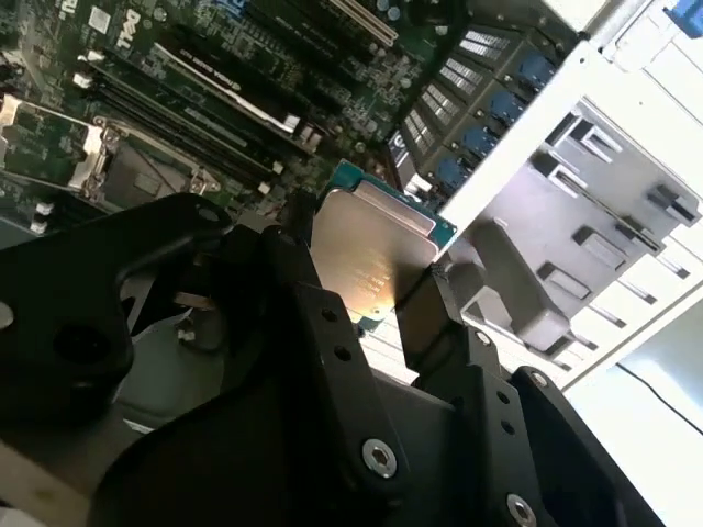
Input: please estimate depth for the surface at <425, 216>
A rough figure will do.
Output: 14 cm
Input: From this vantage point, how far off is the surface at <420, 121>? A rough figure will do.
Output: 29 cm
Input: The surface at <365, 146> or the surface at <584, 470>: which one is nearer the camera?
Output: The surface at <584, 470>
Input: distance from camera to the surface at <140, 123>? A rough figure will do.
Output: 33 cm
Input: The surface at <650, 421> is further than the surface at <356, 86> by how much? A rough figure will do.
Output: 27 cm
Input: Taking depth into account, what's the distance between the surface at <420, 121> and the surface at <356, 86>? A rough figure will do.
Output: 6 cm
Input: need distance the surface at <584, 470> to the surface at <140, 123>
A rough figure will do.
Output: 35 cm
